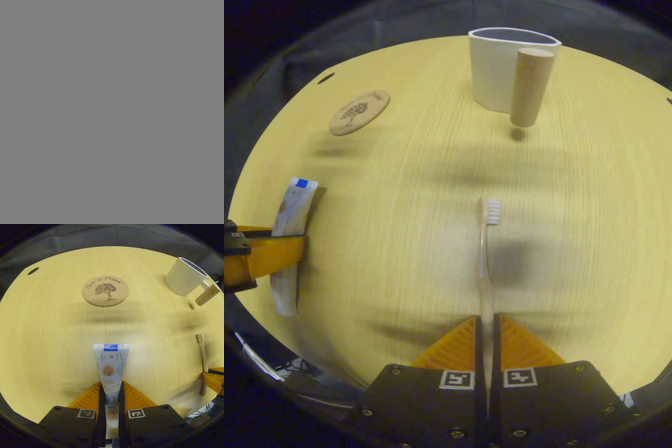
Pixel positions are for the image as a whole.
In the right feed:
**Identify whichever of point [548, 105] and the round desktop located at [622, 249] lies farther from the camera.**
The more distant is point [548, 105].

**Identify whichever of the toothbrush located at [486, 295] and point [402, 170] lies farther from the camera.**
The more distant is point [402, 170].

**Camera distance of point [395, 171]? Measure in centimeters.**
Looks like 17.6 centimeters.

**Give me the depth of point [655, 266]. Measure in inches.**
About 4.3 inches.

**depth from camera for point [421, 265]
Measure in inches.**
Depth: 6.1 inches.

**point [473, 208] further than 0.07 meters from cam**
Yes.

